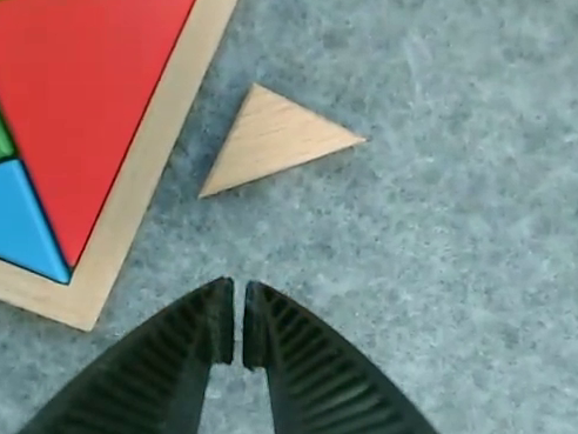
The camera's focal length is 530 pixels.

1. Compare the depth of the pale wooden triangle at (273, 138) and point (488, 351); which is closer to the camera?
The pale wooden triangle at (273, 138), by the look of it.
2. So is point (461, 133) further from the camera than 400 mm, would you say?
no
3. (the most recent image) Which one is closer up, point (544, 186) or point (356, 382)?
Point (356, 382) is closer to the camera.
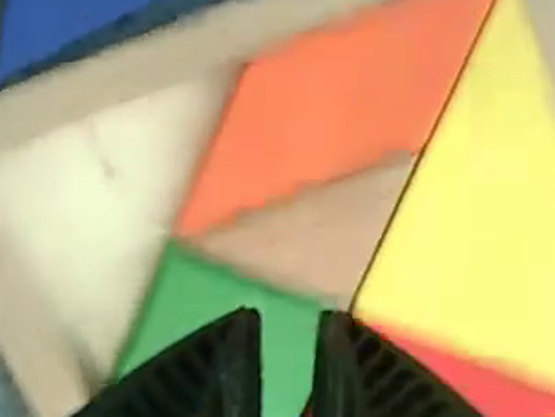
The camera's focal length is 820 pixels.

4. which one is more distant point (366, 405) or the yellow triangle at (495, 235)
The yellow triangle at (495, 235), by depth.
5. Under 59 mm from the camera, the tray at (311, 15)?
no
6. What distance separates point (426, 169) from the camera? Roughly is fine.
Around 148 mm.
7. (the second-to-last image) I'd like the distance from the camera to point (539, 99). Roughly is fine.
Close to 158 mm.
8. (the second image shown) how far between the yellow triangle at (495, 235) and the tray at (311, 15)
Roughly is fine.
roughly 53 mm
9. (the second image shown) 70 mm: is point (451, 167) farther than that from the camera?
yes
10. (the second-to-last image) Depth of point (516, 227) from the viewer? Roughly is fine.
Close to 161 mm.
